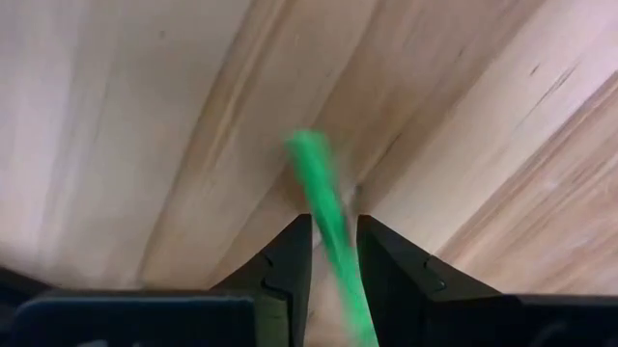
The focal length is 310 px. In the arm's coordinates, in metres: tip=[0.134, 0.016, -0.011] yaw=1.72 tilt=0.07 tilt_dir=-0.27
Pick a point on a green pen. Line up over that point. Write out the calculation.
Green pen: pixel (322, 188)
Where the gripper would land: (339, 224)
Gap right in the picture ~ -0.007 m
Gap up in the picture ~ 0.014 m
Picture right, in the arm's axes = (cos(yaw), sin(yaw)) = (cos(1.72), sin(1.72)) = (-0.149, 0.989)
Picture up, in the arm's axes = (-sin(yaw), cos(yaw)) = (-0.989, -0.149)
Move = gap right * picture right + gap up * picture up = -0.007 * (-0.149, 0.989) + 0.014 * (-0.989, -0.149) = (-0.013, -0.009) m
Target = tip + move = (0.134, 0.016) + (-0.013, -0.009) = (0.121, 0.007) m
Length of the move = sqrt((-0.013)**2 + (-0.009)**2) = 0.016 m
Lined up already (within 0.02 m)? 0.016 < 0.02, so yes
